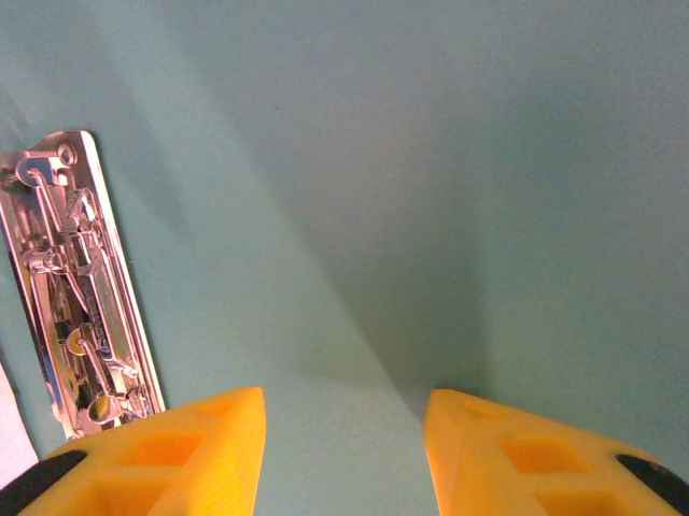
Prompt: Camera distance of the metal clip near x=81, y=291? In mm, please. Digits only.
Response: 118

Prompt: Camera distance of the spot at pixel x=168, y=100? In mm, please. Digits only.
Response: 98

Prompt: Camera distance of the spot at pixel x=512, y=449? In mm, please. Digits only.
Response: 69

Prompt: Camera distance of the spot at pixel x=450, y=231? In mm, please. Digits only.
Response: 81

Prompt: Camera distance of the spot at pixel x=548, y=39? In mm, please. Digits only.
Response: 68

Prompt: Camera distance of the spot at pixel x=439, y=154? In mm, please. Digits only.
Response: 78

